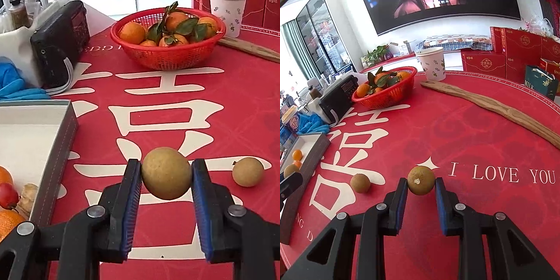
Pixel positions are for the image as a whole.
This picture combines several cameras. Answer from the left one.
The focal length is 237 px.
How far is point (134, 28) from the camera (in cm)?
31.2
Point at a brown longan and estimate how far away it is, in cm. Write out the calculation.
Pixel: (167, 172)
Edge pixels: (166, 146), (166, 200)
Apparent span = 200 − 146 = 54 px
Real span ≈ 2.6 cm
Depth = focal length × real span / apparent span = 237 × 2.6 / 54 = 11.4 cm
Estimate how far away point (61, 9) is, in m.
0.329
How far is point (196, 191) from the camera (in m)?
0.098
